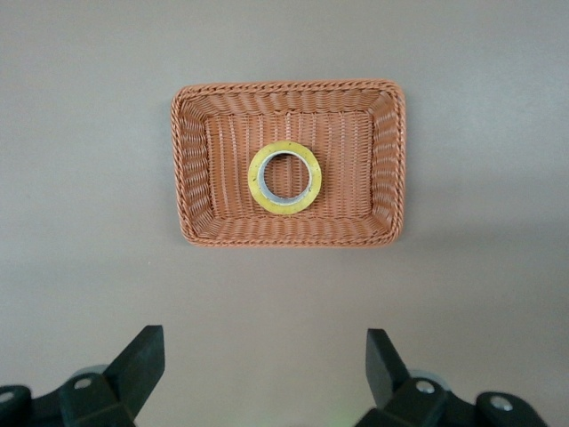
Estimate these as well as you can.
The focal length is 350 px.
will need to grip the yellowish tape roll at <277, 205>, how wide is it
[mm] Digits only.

111

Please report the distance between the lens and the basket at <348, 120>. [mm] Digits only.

553

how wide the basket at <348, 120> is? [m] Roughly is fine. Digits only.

0.24

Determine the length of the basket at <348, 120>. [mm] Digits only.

344

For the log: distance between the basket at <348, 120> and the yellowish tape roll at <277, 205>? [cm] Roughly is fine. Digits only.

18

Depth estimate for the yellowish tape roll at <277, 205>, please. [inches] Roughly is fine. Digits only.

21

